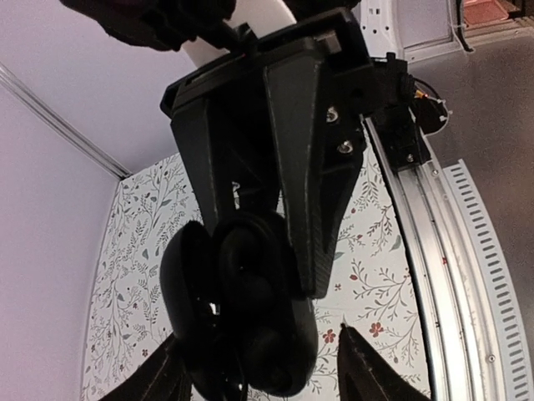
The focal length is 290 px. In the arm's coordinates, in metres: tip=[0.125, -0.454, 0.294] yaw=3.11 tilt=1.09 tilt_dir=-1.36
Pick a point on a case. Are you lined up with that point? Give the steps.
Case: at (242, 309)
Spot straight below the gripper: (265, 340)
Gap right in the image ≈ 0.005 m (measured in the arm's xy plane; from this camera angle, the point appears left of the landing spot)
Gap up in the image ≈ 0.006 m
Image right, in the arm's axes = (cos(yaw), sin(yaw)) = (cos(3.11), sin(3.11)) = (-1.000, 0.032)
Image up, in the arm's axes = (-sin(yaw), cos(yaw)) = (-0.032, -1.000)
Move = gap right * image right + gap up * image up = 0.005 * (-1.000, 0.032) + 0.006 * (-0.032, -1.000) = (-0.005, -0.006) m
New position = tip + move = (0.125, -0.454) + (-0.005, -0.006) = (0.120, -0.460) m
Length of the move = sqrt((-0.005)^2 + (-0.006)^2) = 0.008 m
Lined up (within 0.02 m)? 0.008 < 0.02, so yes
